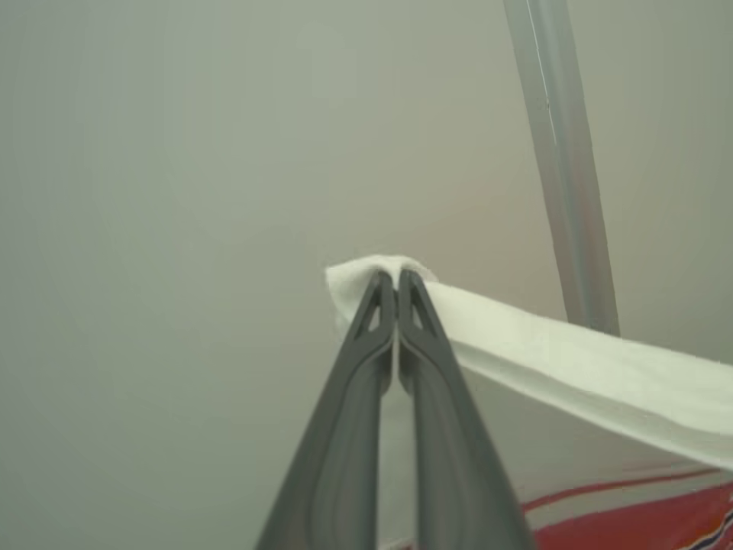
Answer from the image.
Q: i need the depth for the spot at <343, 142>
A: 409 millimetres
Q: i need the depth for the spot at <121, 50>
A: 361 millimetres
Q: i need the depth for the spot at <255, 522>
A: 469 millimetres
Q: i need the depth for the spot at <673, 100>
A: 451 millimetres
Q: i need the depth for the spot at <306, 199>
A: 413 millimetres
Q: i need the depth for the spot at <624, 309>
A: 492 millimetres
